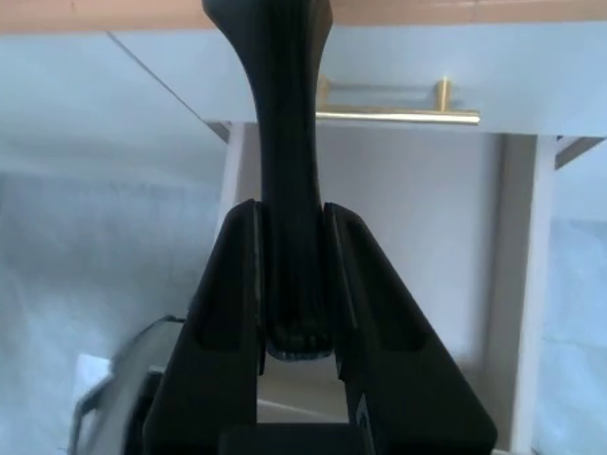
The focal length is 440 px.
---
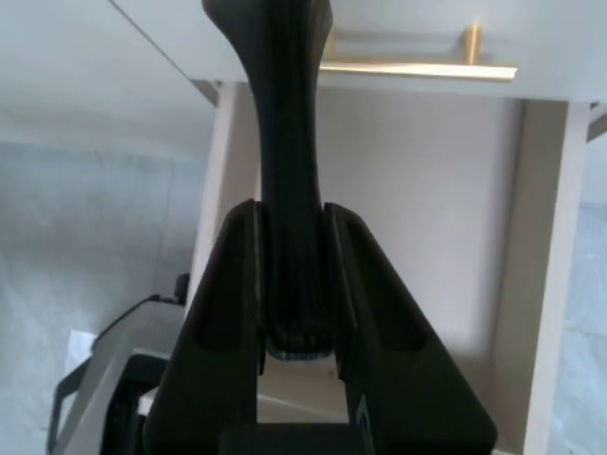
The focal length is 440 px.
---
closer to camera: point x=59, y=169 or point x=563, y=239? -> point x=563, y=239
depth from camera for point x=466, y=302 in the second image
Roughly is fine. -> 58 cm
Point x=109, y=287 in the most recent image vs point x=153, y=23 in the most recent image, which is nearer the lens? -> point x=153, y=23 in the most recent image
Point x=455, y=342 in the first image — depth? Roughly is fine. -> 61 cm
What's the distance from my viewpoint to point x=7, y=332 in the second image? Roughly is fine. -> 111 cm
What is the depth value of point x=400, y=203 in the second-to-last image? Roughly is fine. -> 65 cm
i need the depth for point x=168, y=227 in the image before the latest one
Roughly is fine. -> 112 cm
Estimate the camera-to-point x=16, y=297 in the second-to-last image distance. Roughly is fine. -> 117 cm
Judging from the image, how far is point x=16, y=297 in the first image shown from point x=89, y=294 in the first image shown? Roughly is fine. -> 24 cm
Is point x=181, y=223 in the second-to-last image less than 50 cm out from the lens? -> no
